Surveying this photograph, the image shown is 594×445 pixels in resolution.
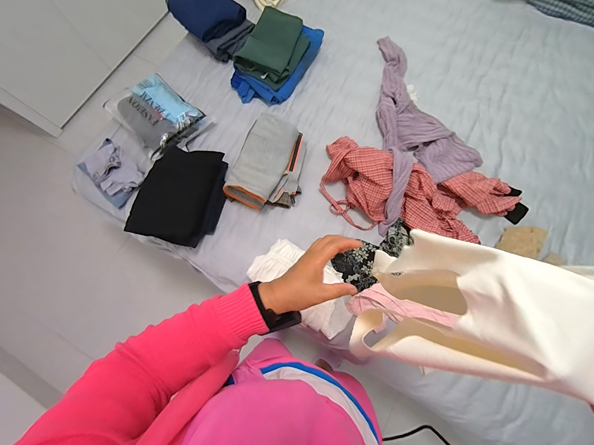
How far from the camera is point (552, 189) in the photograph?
82.6cm

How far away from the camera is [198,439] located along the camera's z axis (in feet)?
0.69

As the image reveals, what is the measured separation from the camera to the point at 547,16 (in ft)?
3.40

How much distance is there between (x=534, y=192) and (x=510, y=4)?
0.87 meters

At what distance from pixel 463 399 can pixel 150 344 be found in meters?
0.77

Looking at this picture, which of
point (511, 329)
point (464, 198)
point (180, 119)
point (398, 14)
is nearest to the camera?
point (511, 329)

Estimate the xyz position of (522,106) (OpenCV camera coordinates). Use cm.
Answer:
(80.9, -41.8, 91.5)

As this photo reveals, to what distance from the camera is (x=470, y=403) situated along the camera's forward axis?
25.73 inches

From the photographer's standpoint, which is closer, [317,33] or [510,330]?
[510,330]

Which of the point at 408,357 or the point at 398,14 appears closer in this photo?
the point at 408,357

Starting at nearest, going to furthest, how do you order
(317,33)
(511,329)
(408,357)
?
(511,329) < (408,357) < (317,33)

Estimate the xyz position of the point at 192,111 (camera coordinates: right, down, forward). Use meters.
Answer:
(-0.362, -0.384, 0.877)

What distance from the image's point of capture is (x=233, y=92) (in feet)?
3.17

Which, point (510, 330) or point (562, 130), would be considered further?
point (562, 130)

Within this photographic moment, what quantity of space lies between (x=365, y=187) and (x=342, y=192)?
94 millimetres

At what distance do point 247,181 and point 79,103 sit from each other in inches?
60.81

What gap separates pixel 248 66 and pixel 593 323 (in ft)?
3.44

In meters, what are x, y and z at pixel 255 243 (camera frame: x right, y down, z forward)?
(-0.131, 0.065, 0.802)

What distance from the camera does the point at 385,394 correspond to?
3.623 feet

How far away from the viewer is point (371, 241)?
2.622 feet

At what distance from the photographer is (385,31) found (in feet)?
3.46

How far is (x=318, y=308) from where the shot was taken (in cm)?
70.4

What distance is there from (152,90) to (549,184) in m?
1.38
